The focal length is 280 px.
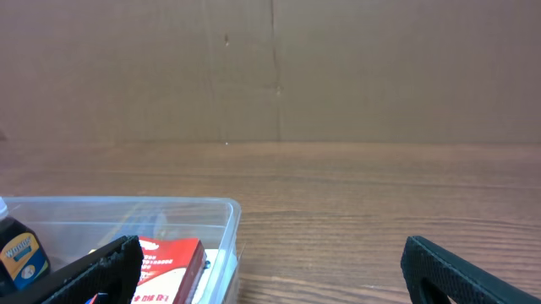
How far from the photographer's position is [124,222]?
1.012 feet

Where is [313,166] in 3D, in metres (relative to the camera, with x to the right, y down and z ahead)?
(0.087, 0.031, 0.530)

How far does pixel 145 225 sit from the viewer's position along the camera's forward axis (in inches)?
12.00

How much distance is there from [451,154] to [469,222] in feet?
0.682

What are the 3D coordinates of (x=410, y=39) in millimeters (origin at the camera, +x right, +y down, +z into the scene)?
(266, -208, 508)

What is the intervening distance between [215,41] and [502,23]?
0.525 meters

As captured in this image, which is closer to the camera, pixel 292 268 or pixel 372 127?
pixel 292 268

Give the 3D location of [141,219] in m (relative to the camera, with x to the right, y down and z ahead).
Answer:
(-0.140, 0.076, 0.302)

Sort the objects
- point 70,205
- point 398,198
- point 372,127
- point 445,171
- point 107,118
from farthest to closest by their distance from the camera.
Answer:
point 107,118
point 372,127
point 445,171
point 398,198
point 70,205

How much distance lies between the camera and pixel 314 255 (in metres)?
0.332

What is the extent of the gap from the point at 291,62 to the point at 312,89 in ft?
0.235

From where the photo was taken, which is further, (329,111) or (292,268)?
(329,111)

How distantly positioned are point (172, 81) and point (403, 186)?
528 millimetres

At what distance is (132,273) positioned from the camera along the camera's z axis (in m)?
0.090

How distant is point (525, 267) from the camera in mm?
296

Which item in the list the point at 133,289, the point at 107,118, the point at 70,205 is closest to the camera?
the point at 133,289

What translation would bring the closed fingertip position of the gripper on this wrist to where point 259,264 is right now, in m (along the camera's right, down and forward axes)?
(-0.010, 0.101, 0.232)

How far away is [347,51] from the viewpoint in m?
0.536

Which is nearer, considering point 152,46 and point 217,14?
point 217,14

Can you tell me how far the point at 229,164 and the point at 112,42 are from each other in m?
0.385

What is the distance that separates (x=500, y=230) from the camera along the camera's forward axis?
1.132 ft

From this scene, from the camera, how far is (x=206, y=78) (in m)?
0.612

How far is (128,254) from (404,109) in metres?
0.593

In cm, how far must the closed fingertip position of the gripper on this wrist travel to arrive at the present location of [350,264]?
26.1

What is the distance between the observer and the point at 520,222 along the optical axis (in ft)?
1.167

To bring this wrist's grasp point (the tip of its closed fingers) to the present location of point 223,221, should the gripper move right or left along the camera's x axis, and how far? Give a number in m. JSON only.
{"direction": "left", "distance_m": 0.046}

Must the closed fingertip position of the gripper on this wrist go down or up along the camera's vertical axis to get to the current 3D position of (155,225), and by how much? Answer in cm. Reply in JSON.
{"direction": "down", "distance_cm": 4.8}
